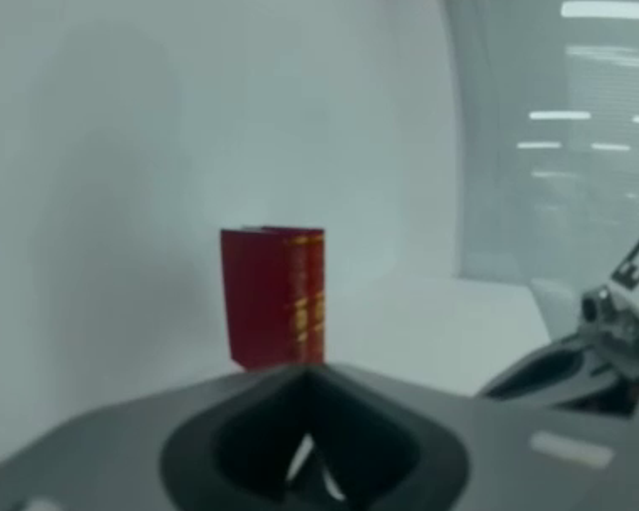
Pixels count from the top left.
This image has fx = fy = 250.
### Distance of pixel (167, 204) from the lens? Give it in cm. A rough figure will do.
36

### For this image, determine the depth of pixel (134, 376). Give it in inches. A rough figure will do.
13

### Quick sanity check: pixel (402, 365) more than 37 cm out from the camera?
yes

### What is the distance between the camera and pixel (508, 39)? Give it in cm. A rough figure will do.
76

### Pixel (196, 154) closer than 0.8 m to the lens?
yes

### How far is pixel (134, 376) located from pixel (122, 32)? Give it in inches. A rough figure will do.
21

